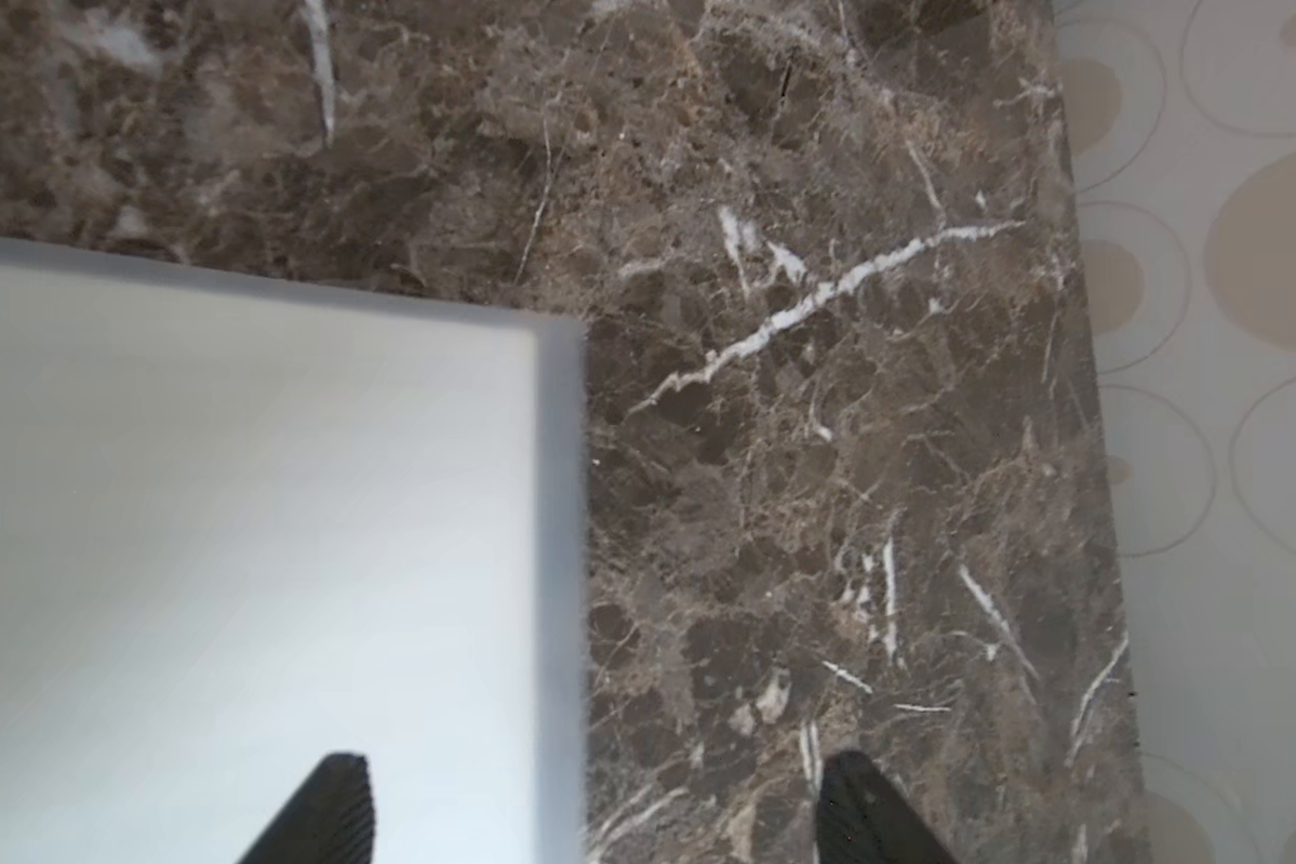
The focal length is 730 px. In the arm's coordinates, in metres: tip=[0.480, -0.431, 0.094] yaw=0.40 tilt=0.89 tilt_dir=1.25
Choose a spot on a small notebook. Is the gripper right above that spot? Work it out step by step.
Small notebook: at (62, 576)
Where the gripper would land: (375, 691)
Gap right in the picture ~ -0.053 m
Gap up in the picture ~ 0.024 m
Picture right, in the arm's axes = (cos(yaw), sin(yaw)) = (cos(0.40), sin(0.40)) = (0.921, 0.389)
Picture up, in the arm's axes = (-sin(yaw), cos(yaw)) = (-0.389, 0.921)
Move = gap right * picture right + gap up * picture up = -0.053 * (0.921, 0.389) + 0.024 * (-0.389, 0.921) = (-0.058, 0.001) m
New position = tip + move = (0.480, -0.431) + (-0.058, 0.001) = (0.422, -0.430) m
Distance to move = sqrt((-0.058)**2 + 0.001**2) = 0.058 m
Lined up (within 0.02 m)? 0.058 >= 0.02, so no
